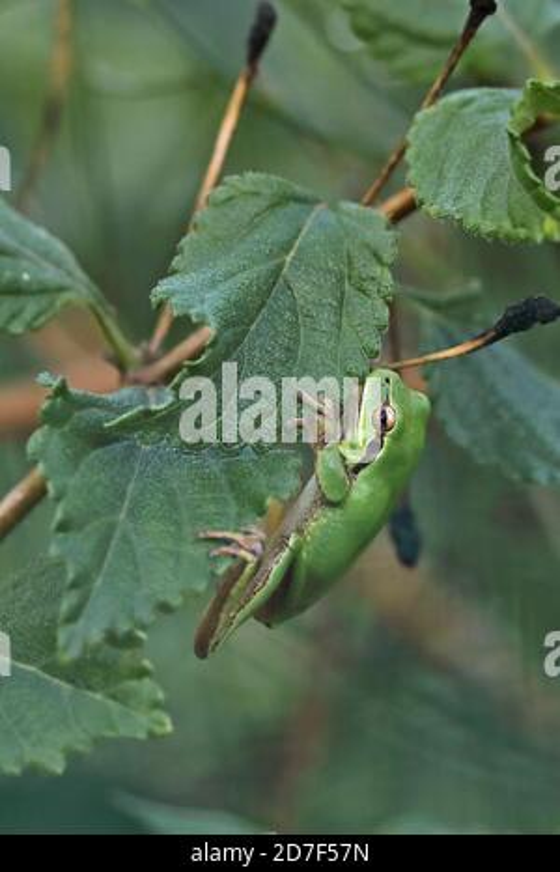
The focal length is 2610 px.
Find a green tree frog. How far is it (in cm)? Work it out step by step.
Location: (323, 516)
Edges: (208, 654), (424, 396)
Apparent size = √((424 - 208)² + (654 - 396)²) = 336 px
Physical size ≈ 4.4 cm
Depth = focal length · physical size / apparent size = 2610 · 4.4 / 336 = 34.2 cm
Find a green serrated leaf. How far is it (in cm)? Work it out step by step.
Location: (140, 506)
Edges: (66, 654), (180, 409)
Apparent size = √((180 - 66)² + (654 - 409)²) = 270 px
Physical size ≈ 3.2 cm
Depth = focal length · physical size / apparent size = 2610 · 3.2 / 270 = 30.9 cm
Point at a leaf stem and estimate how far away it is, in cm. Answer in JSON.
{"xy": [116, 338], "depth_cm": 35.6}
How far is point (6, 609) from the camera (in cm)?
33.7
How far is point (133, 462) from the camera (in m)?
0.310
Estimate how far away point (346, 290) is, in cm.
32.7
